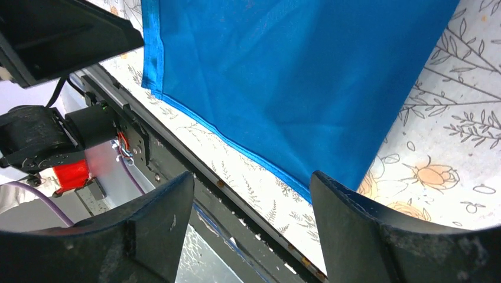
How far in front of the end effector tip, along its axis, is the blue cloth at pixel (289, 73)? 7.0 centimetres
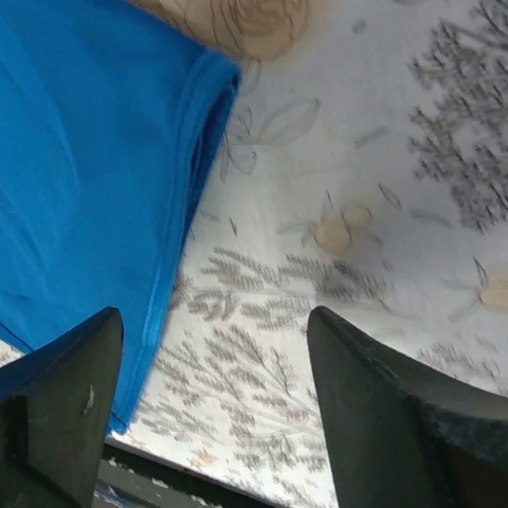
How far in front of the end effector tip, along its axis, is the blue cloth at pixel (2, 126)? 7.8 centimetres
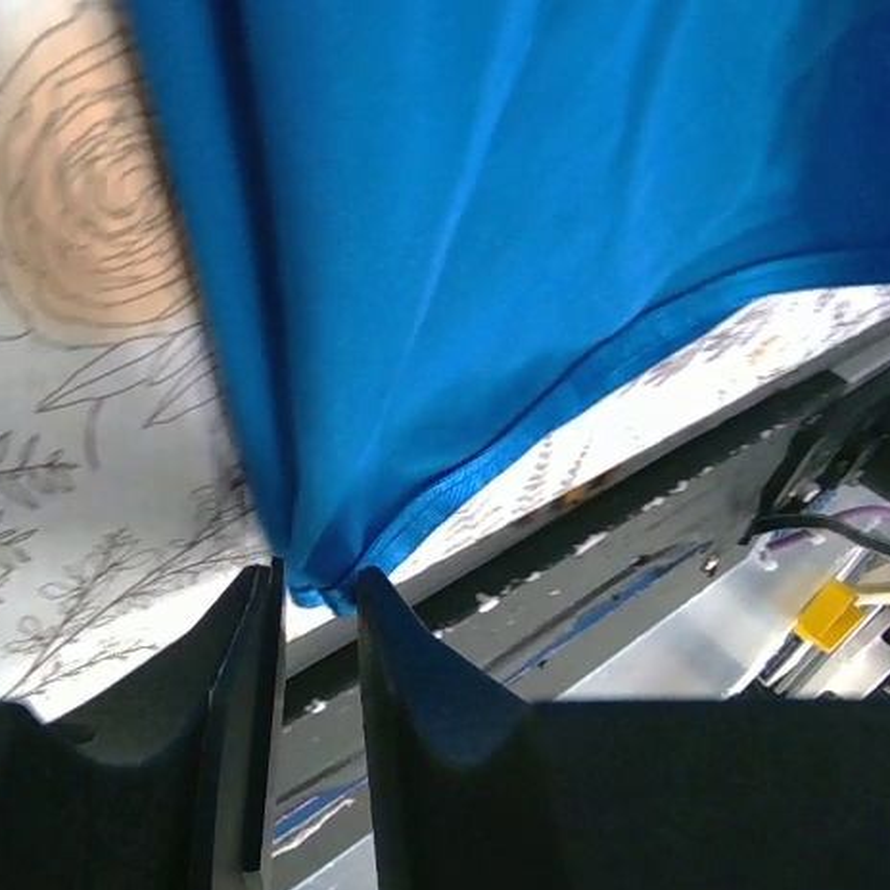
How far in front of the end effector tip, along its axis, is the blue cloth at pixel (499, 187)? 4.1 centimetres
